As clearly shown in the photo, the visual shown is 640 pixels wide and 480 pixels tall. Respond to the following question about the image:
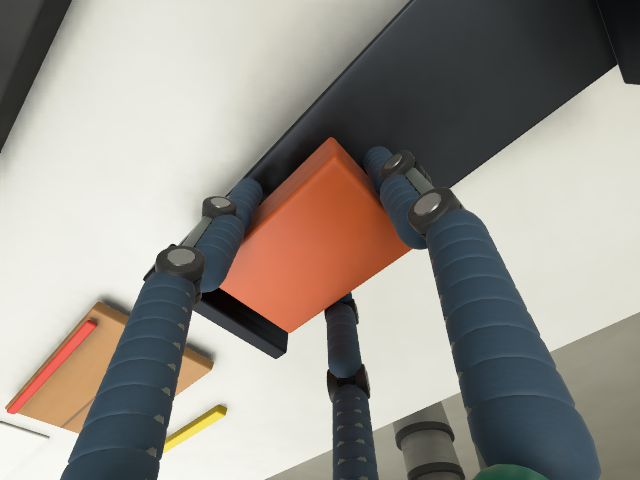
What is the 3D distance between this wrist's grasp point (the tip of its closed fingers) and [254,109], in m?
0.08

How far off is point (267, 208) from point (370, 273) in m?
0.06

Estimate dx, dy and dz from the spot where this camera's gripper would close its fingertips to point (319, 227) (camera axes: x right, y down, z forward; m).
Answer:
(-0.001, 0.007, -0.035)

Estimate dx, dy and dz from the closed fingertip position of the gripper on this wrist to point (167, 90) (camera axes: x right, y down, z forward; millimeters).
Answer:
(-89, -75, 3)

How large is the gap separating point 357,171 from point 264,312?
0.294 feet

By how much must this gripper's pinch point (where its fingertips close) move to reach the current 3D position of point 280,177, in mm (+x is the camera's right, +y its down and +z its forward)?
(-23, -23, 1)

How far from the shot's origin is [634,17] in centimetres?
11.1

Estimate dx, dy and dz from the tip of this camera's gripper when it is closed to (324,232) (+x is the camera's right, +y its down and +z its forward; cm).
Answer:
(0.2, 0.9, -3.4)

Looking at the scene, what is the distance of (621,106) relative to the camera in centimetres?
17.7

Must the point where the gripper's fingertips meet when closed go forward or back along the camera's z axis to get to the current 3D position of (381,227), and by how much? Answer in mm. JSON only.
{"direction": "back", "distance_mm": 35}

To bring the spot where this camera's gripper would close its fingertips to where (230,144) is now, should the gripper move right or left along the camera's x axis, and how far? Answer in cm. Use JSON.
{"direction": "left", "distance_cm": 5.8}

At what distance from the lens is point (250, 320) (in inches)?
7.40

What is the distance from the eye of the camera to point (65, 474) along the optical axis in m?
0.05

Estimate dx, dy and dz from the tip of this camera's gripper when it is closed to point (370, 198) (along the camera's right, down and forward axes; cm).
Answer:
(2.1, -0.5, -4.3)

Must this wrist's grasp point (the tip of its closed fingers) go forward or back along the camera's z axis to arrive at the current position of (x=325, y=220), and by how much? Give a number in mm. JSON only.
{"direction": "back", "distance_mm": 37}

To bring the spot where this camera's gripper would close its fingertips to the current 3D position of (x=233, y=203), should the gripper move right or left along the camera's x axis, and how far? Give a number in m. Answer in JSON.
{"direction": "left", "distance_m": 0.040}

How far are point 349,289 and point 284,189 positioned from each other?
0.06 m

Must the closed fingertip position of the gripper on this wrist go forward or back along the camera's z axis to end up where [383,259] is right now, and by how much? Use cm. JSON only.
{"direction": "back", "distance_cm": 2.5}

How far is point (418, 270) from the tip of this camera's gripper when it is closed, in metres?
0.12

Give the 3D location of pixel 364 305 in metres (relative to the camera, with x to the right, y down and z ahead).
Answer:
(0.040, 0.060, 0.264)
